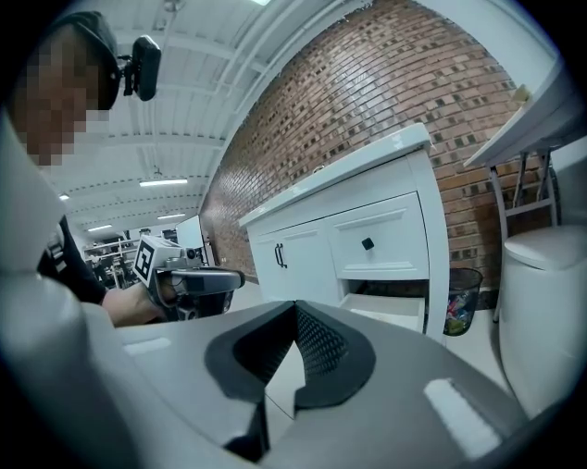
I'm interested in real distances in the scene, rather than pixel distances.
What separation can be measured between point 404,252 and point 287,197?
43.0cm

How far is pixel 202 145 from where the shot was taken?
2.110 metres

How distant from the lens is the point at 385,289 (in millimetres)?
719

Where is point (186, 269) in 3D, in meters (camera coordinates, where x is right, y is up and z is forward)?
(-0.161, -0.053, 0.179)

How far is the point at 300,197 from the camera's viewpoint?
20.23 inches

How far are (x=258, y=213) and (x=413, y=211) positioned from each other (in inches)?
25.36

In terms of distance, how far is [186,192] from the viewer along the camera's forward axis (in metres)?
3.484

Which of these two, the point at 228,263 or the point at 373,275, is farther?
the point at 228,263

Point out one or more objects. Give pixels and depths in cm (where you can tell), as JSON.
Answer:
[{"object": "open drawer", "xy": [391, 311], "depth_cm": 35.6}, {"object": "waste bin", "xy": [458, 301]}]

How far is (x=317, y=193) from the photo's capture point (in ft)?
1.559

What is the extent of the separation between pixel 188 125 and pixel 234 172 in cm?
127.5

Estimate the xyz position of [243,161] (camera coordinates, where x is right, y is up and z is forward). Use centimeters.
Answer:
(-72.0, 104.0, 179.5)

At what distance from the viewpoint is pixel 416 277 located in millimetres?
280

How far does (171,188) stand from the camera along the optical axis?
3.047m

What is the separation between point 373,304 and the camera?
40.1 centimetres

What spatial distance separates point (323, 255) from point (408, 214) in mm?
304

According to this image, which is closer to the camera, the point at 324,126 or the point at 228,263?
the point at 324,126

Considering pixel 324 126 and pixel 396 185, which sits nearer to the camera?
pixel 396 185
